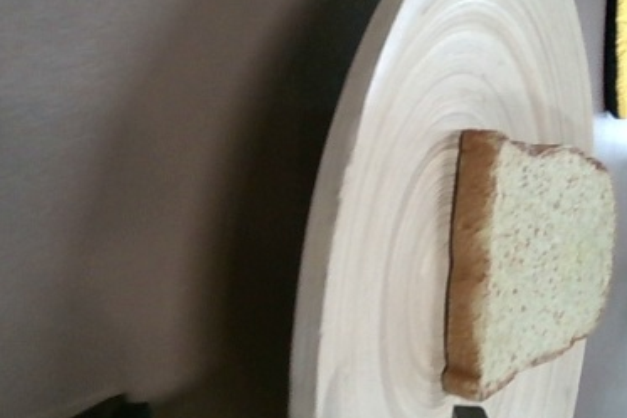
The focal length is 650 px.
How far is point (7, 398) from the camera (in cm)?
12.7
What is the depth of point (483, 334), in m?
0.284
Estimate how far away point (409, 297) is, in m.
0.256
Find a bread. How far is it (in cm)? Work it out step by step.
Position in the image: (535, 205)
Edge pixels: (524, 368), (538, 147)
Size in pixels = sqrt((538 - 524)**2 + (368 - 147)**2) = 221 px
Physical size ~ 10.7 cm
Depth = focal length * physical size / size in pixels = 650 * 10.7 / 221 = 31.5 cm
